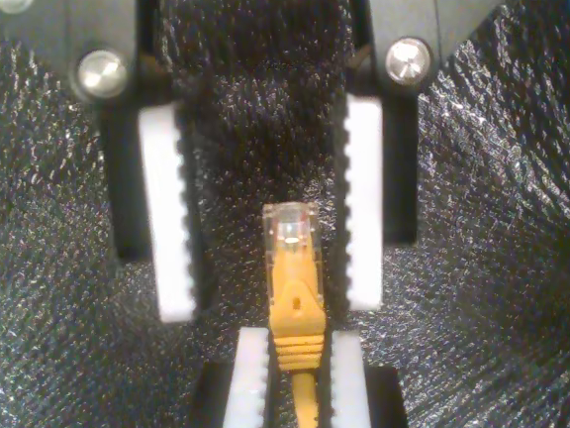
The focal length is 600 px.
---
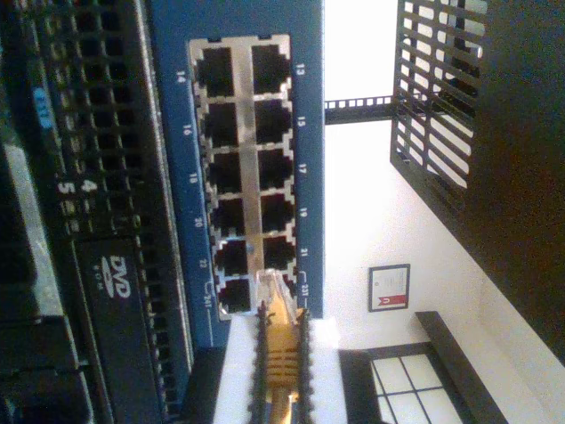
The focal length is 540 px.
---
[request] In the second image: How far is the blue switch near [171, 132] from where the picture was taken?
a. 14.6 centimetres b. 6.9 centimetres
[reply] a
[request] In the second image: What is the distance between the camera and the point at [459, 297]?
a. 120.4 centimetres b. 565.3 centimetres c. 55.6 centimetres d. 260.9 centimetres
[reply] b
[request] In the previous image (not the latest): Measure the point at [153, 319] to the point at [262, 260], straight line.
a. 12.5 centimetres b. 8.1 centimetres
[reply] b
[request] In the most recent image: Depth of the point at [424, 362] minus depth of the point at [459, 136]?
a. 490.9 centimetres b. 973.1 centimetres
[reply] a
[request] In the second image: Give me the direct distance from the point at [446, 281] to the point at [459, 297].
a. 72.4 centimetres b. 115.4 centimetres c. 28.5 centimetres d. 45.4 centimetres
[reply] c
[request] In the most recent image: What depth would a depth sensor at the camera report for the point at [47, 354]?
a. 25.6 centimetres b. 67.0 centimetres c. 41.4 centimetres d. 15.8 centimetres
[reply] d
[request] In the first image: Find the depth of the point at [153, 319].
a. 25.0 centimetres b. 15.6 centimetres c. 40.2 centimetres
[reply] c
